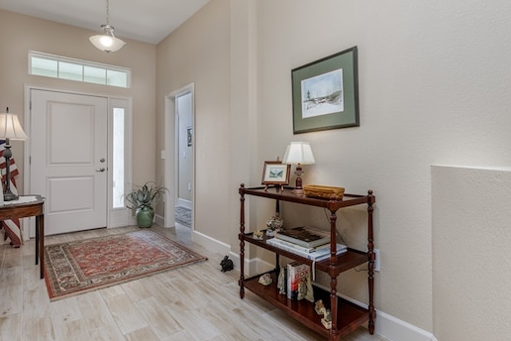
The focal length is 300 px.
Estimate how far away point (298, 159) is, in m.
2.105
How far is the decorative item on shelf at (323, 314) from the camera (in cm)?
177.8
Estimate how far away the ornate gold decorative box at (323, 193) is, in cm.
173.4
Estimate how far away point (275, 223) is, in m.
2.381
